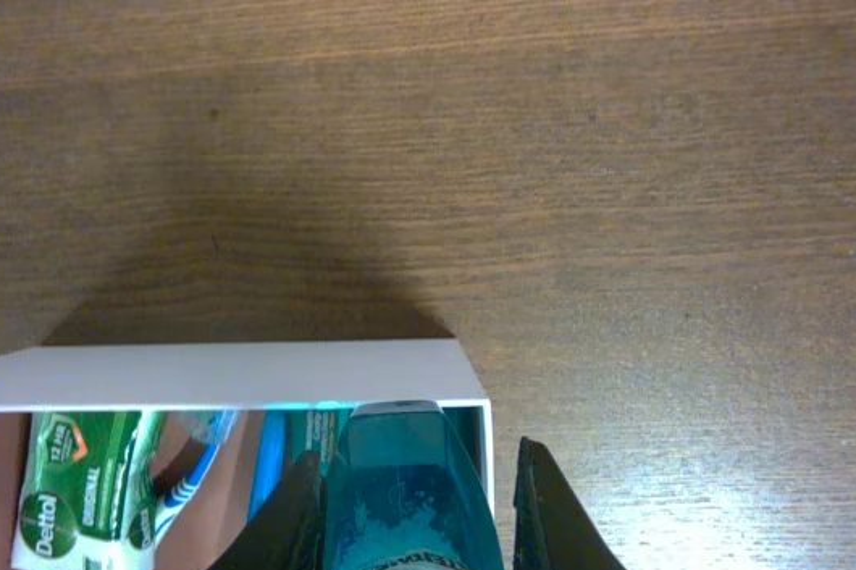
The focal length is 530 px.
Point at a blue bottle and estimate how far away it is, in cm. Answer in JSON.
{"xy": [409, 522], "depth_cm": 7.5}
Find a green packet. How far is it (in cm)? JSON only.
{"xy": [86, 522], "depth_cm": 20.2}
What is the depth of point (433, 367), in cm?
17.7
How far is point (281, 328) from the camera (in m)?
0.233
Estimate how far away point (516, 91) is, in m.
0.221
